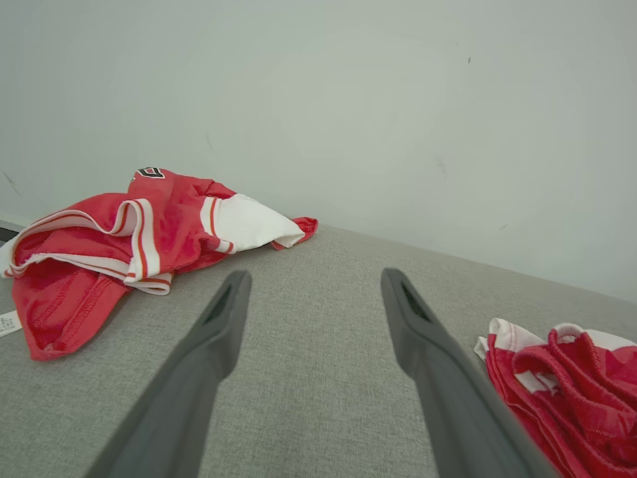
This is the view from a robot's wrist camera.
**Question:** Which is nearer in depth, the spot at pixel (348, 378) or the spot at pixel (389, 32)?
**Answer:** the spot at pixel (348, 378)

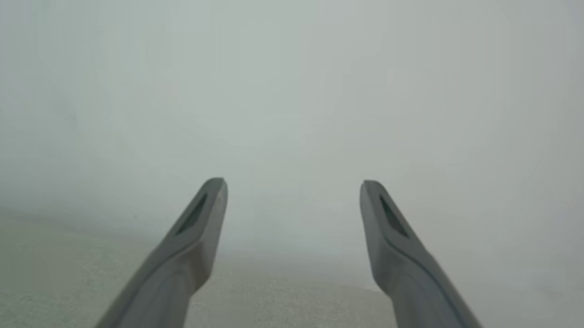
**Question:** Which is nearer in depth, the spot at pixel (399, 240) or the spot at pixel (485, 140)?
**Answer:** the spot at pixel (399, 240)

